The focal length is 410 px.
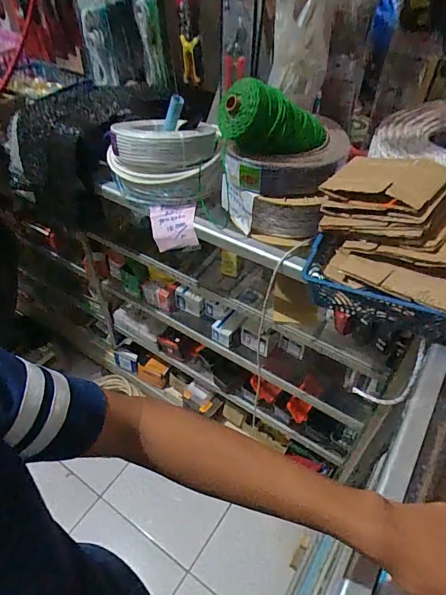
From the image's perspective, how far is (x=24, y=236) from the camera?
1549mm

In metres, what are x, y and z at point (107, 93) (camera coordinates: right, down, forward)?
(-0.318, -0.562, 1.126)

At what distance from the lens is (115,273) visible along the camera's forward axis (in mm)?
1347

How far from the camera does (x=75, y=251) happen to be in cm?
140.0

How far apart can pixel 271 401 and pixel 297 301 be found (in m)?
0.386

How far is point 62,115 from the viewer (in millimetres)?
964

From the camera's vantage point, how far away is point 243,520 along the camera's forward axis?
4.750ft

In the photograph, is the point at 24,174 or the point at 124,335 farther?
the point at 124,335

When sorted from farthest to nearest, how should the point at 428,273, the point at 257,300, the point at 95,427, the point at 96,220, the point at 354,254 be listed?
1. the point at 257,300
2. the point at 96,220
3. the point at 354,254
4. the point at 428,273
5. the point at 95,427

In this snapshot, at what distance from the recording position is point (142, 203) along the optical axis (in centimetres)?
95.3

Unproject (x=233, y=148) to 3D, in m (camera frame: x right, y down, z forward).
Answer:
(0.020, -0.282, 0.773)

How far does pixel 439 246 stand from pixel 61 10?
118.3 centimetres

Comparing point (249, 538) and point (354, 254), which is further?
point (249, 538)

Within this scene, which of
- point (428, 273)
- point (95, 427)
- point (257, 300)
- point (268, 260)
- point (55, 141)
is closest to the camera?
point (95, 427)

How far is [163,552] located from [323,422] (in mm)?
710

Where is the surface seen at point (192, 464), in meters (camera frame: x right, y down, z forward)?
(-0.029, 0.160, 0.393)

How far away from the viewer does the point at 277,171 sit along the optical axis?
755 millimetres

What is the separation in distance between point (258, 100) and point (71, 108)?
612 millimetres

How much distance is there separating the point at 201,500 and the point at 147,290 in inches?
32.04

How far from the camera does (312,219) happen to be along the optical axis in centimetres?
79.2

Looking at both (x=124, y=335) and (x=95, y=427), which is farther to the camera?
(x=124, y=335)

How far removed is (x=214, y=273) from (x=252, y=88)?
649 mm

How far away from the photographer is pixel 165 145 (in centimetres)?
84.3
